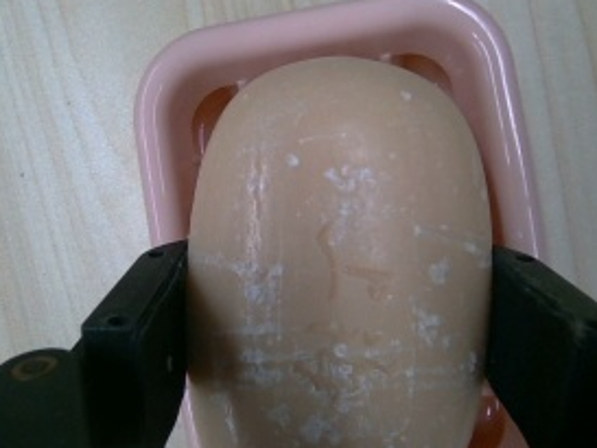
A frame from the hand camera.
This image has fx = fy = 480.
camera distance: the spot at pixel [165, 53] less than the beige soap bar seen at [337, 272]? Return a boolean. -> false
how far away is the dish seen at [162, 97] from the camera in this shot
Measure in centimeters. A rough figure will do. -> approx. 11 cm
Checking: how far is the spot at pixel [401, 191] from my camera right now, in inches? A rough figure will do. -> approx. 3 in
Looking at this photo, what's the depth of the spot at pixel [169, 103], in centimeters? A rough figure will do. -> approx. 11 cm
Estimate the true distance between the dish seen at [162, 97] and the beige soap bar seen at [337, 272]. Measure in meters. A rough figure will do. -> approx. 0.06 m
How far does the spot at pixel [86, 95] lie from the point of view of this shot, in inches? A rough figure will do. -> approx. 5 in
